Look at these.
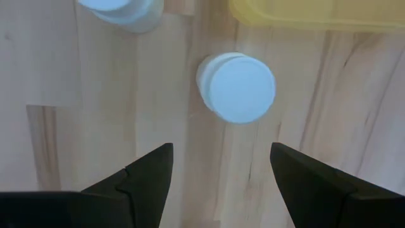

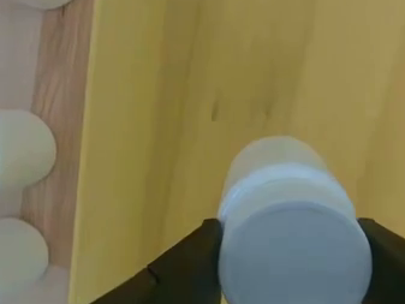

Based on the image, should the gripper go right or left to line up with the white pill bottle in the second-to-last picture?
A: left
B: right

A

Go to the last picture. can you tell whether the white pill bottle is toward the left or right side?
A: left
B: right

B

